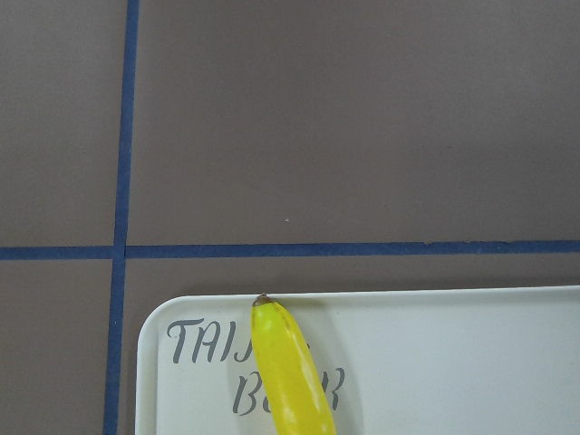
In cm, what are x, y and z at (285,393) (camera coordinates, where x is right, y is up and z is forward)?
(-0.3, -11.2, 27.2)

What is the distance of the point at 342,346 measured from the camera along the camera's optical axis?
31.1cm

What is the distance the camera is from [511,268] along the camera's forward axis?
326 mm

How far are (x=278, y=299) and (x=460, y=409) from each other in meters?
0.155

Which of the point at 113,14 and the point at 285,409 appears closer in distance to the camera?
the point at 285,409

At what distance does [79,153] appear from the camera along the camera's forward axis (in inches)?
13.07

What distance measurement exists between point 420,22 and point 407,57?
0.035 meters

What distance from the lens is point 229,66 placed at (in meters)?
0.346

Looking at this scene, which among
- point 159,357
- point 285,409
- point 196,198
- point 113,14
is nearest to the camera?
point 285,409

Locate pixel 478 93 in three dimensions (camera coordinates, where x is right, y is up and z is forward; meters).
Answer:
(0.155, 0.104, 0.348)

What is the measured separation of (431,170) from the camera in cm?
33.7

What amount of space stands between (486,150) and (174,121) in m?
0.252

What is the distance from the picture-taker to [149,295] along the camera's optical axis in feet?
1.037

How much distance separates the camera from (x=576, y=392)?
0.310 meters

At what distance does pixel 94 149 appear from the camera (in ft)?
1.092

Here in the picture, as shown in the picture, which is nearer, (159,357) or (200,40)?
(159,357)

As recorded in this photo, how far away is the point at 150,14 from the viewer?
352 millimetres

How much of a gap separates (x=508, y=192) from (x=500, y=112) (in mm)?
67

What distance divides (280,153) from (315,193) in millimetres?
43

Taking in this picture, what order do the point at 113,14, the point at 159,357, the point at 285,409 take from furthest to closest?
the point at 113,14 → the point at 159,357 → the point at 285,409

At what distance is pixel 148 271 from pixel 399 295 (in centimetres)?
19.0

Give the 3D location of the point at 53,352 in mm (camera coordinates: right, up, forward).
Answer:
(-174, -97, 308)

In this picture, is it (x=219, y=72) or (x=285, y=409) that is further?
(x=219, y=72)
